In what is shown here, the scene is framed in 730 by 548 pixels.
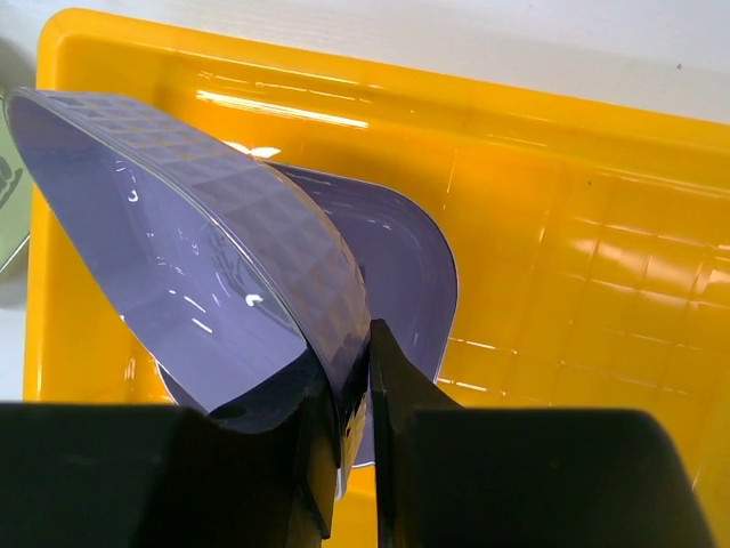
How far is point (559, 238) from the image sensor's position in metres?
0.235

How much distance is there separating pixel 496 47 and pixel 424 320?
0.142 metres

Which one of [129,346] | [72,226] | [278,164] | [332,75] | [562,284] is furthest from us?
[129,346]

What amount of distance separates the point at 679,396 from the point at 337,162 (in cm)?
22.6

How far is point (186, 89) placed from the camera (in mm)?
244

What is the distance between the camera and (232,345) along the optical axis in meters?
0.176

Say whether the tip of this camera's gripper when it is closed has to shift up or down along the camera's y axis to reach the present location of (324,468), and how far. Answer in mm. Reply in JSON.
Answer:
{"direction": "down", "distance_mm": 25}

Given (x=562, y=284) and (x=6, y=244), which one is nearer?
(x=562, y=284)

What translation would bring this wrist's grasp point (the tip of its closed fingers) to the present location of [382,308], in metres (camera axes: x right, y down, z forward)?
(0.009, -0.001, 0.062)

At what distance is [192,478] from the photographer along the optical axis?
0.039 m

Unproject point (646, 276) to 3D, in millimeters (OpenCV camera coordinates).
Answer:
(142, 3, 233)

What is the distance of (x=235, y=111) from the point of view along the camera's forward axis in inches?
9.62

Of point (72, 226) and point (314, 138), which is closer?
point (72, 226)

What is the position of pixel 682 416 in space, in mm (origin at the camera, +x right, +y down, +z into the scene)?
(169, 80, 243)

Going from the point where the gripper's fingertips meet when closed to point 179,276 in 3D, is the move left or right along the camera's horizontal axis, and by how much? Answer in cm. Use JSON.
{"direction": "left", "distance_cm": 7.1}

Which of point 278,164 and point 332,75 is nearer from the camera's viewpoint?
point 332,75

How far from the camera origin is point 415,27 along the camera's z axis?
0.745ft

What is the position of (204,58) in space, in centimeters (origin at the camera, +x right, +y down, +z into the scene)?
(-7.1, -8.9, 18.6)

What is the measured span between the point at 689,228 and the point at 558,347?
0.293 ft

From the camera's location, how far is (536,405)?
0.253 m

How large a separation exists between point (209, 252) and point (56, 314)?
11.2 centimetres

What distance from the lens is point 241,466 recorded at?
4.7 cm

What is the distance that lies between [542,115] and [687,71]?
104 millimetres

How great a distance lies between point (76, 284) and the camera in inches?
8.87

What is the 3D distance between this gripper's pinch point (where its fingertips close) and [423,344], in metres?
0.071

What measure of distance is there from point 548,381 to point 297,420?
212mm

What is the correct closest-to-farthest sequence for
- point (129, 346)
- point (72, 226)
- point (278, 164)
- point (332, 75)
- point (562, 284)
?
1. point (72, 226)
2. point (332, 75)
3. point (278, 164)
4. point (562, 284)
5. point (129, 346)
